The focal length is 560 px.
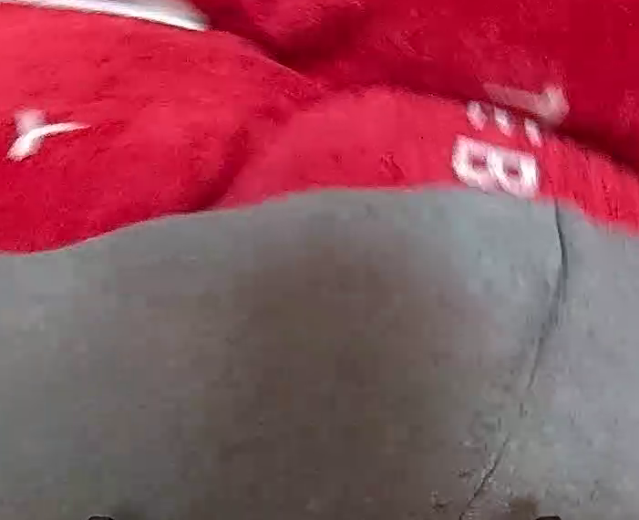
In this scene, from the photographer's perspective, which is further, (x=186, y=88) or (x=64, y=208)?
(x=186, y=88)

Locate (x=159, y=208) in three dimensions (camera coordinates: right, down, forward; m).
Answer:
(-0.057, -0.020, 0.194)

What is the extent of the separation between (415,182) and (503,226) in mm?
51

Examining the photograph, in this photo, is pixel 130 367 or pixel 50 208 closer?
pixel 130 367

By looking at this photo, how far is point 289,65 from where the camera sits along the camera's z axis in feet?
0.889

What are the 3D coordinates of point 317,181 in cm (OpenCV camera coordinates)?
(-0.1, -3.0, 21.1)

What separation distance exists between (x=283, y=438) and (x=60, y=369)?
0.060 m

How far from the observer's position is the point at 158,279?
14.4 centimetres

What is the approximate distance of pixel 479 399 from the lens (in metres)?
0.124

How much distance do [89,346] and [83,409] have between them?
0.057ft

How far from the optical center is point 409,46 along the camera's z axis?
220 mm

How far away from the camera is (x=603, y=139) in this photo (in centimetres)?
20.6

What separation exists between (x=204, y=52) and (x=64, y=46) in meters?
0.070

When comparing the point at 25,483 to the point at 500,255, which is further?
the point at 500,255

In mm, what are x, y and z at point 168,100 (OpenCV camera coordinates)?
(-65, -71, 231)

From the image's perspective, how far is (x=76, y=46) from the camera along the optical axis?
244 mm

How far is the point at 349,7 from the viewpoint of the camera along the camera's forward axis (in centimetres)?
21.7

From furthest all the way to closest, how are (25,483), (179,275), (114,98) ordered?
(114,98)
(179,275)
(25,483)

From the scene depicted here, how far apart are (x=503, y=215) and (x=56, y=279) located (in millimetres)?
132

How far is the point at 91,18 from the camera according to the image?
26.4 cm

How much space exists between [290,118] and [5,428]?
18.0 cm

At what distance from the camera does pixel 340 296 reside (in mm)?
140

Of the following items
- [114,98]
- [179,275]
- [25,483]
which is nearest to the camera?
[25,483]
